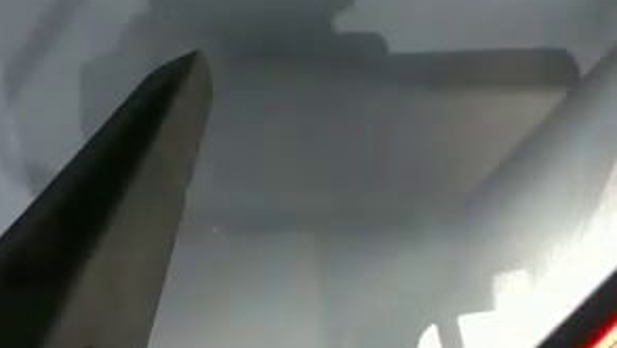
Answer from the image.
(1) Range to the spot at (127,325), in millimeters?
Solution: Roughly 99 mm
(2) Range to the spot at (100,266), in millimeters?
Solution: Roughly 91 mm
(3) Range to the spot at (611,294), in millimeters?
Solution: Roughly 148 mm
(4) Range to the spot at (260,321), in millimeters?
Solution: Roughly 154 mm
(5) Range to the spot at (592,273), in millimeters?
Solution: Roughly 149 mm
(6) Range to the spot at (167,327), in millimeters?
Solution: Roughly 155 mm
